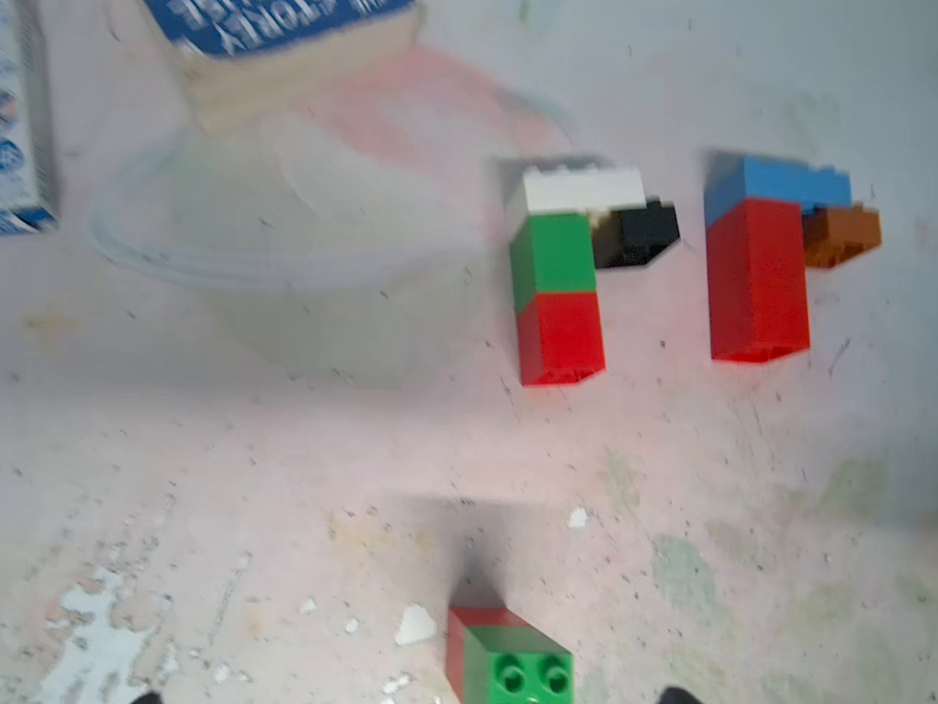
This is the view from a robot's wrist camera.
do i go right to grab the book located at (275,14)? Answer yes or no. No
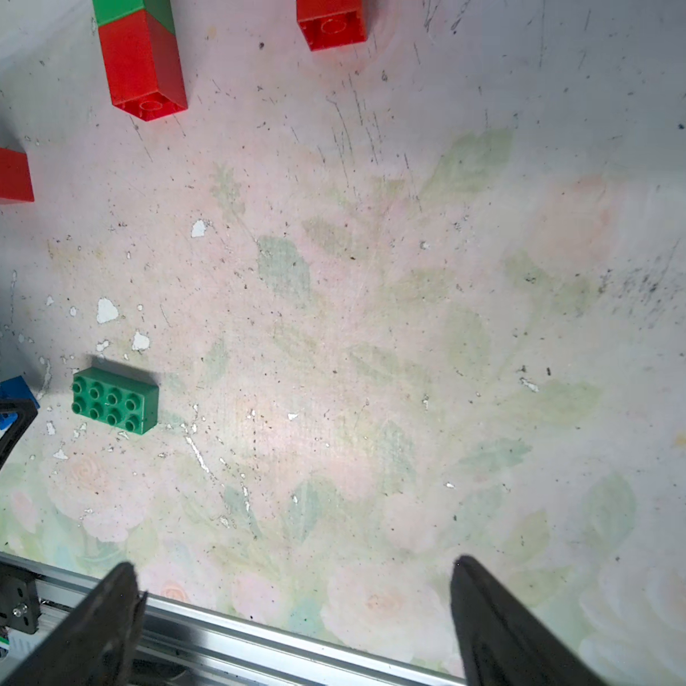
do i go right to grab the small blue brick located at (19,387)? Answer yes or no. No
